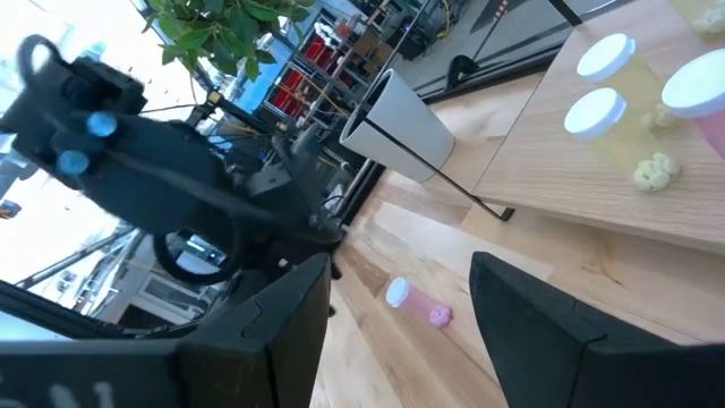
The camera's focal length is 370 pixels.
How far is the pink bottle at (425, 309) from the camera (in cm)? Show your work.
True size ~ 6.8 cm
Opposite edges: (390, 286), (447, 324)
Apparent size = sqrt((447 - 390)**2 + (324 - 286)**2) = 69 px
Distance from the camera = focal length * true size / apparent size = 370 * 6.8 / 69 = 36.5 cm
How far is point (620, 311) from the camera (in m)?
0.223
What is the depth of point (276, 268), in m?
0.288
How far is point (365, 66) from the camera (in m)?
3.785
